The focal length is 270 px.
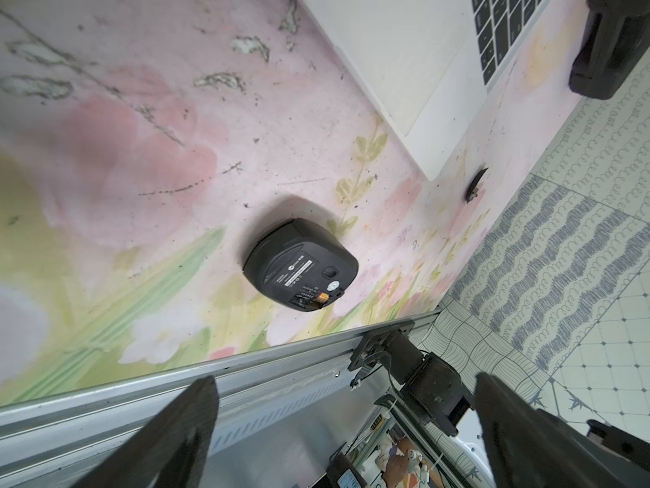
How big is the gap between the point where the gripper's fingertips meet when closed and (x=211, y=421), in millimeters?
47

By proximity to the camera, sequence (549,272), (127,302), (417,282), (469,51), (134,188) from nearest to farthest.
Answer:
1. (134,188)
2. (127,302)
3. (469,51)
4. (417,282)
5. (549,272)

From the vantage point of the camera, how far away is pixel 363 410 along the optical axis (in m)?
0.699

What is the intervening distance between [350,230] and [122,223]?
16.3 cm

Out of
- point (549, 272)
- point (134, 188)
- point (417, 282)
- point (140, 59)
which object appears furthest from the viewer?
point (549, 272)

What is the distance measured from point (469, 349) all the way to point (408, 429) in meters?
0.266

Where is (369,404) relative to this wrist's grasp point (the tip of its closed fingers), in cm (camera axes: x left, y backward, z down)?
(-11.0, -62.0, 34.2)

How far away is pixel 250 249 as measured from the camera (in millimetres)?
185

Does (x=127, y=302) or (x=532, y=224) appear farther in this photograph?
(x=532, y=224)

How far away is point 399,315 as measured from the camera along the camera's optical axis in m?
0.492

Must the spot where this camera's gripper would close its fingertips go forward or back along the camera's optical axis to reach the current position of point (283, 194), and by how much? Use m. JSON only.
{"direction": "forward", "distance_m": 0.080}

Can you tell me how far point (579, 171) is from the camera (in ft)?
1.913

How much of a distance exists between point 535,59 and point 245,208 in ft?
1.230

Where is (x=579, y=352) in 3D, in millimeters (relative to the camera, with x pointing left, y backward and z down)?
(-546, -550, 219)

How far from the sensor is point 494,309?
66.0 centimetres

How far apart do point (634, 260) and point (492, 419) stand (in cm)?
71.8

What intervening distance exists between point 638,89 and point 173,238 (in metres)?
0.911

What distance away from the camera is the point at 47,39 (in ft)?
0.289

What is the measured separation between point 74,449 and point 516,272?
0.774 metres

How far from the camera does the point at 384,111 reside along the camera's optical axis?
0.178 m

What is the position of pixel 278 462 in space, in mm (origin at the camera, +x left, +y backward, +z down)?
(73, -461, 333)

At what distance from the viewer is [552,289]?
59.0 centimetres

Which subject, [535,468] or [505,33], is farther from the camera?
[505,33]

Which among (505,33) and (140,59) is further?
(505,33)

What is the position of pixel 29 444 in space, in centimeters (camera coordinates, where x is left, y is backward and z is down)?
(15.6, -16.1, 9.9)

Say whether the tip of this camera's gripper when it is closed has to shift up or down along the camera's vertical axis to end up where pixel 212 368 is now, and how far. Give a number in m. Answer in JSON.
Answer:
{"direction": "down", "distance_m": 0.043}

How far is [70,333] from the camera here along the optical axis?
0.464 feet
